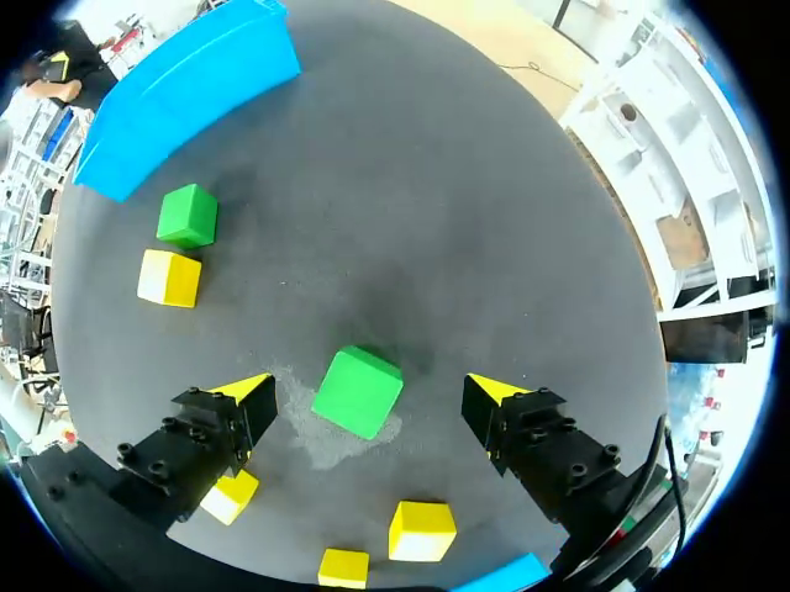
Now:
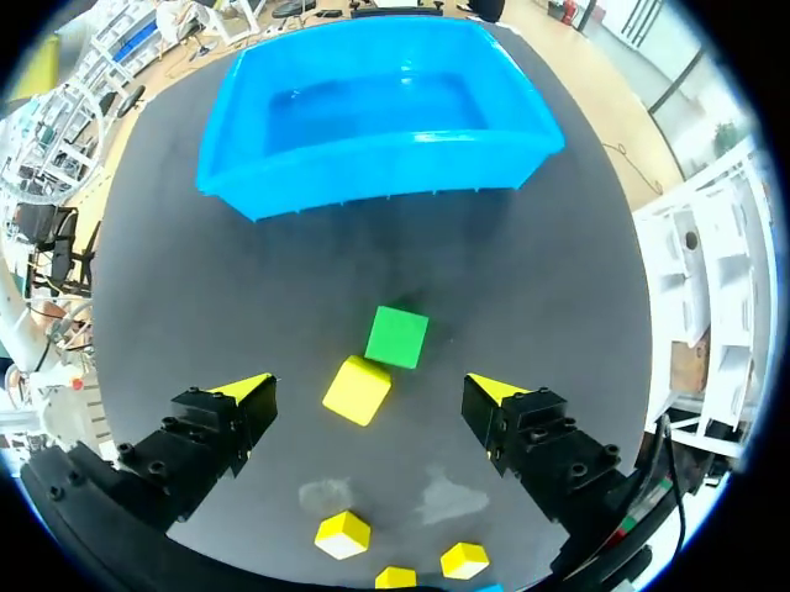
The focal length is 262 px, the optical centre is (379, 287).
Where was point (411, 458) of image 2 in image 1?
[236, 351]
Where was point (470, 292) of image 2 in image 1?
[253, 160]
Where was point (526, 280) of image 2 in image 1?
[309, 126]
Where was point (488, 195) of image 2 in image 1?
[269, 93]
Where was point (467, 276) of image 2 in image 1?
[249, 151]
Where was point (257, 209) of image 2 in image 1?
[119, 191]
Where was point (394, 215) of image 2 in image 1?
[198, 145]
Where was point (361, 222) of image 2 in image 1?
[178, 163]
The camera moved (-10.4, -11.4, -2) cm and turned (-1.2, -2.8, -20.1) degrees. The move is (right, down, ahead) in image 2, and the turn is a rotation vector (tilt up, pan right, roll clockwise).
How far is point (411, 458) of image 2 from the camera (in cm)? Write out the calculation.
In image 1: (236, 351)
Lens distortion: too large to triangulate
Depth by eye ≈ 15.3 cm
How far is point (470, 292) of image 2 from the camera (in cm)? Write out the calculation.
In image 1: (253, 160)
Lens distortion: too large to triangulate
Depth by eye ≈ 16.7 cm
